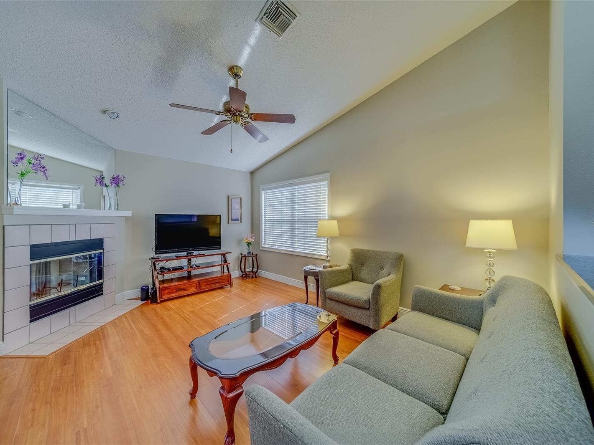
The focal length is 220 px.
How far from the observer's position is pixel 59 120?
2587 mm

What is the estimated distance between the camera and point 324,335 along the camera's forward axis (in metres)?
2.54

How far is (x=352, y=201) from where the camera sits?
3.41m

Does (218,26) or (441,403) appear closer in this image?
(441,403)

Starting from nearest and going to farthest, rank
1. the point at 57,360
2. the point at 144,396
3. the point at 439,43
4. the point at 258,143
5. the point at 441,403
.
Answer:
1. the point at 441,403
2. the point at 144,396
3. the point at 57,360
4. the point at 439,43
5. the point at 258,143

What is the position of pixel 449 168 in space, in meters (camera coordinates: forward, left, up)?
(2.55, -1.71, 0.61)

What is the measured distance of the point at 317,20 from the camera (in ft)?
6.49

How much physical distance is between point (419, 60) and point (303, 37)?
152 cm

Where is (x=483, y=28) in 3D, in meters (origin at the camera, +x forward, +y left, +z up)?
(2.32, -1.90, 1.99)

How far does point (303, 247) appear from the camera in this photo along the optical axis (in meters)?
4.17

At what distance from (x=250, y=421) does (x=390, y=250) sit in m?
2.62

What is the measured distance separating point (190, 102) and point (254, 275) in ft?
11.5

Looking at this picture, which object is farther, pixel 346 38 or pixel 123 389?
pixel 346 38

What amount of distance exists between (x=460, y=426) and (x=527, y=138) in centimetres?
270

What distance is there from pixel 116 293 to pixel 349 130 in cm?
436

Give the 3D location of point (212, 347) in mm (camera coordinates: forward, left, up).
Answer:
(1652, 632, -936)

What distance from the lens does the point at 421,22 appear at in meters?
2.17

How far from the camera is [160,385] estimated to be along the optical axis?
68.6 inches

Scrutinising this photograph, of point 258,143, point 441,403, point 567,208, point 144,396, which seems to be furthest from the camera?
point 258,143

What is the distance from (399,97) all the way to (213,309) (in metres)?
3.85

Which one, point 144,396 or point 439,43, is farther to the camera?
point 439,43

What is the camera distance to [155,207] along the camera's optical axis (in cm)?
383

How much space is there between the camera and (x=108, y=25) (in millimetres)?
1738
